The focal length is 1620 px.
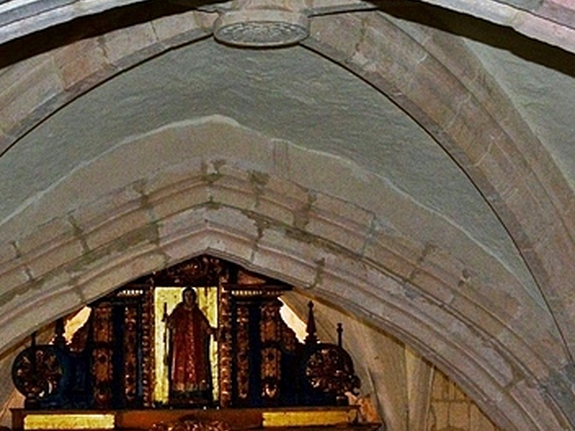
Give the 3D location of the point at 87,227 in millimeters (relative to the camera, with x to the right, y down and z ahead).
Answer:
(-711, 43, 5754)

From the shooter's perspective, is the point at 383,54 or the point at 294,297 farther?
the point at 294,297

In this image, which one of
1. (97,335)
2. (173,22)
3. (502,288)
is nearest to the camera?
(173,22)

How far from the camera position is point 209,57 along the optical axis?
5.24 meters

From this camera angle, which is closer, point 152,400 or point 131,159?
point 131,159

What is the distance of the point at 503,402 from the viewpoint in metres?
5.77

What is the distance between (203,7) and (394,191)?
1.49 meters

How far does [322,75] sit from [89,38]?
0.87 metres

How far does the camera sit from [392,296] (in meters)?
5.90

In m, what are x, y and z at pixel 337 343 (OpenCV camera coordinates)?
(0.30, 0.78, 9.84)

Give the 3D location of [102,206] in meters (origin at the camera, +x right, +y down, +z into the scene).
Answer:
(-0.66, -0.03, 5.75)

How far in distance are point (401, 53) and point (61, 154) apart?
1348mm

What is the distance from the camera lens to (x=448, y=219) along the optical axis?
18.9 feet

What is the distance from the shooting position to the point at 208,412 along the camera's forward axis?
9611 millimetres

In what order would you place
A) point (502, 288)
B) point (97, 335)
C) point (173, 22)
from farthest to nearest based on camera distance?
point (97, 335)
point (502, 288)
point (173, 22)

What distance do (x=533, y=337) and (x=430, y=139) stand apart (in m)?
0.82

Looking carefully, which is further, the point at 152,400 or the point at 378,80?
the point at 152,400

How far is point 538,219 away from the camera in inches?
205

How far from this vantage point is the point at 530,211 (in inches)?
204

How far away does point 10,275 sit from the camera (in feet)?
18.7

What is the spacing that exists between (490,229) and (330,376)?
13.7 ft

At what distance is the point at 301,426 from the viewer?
31.8 ft

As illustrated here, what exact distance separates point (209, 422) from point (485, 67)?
5.09 m
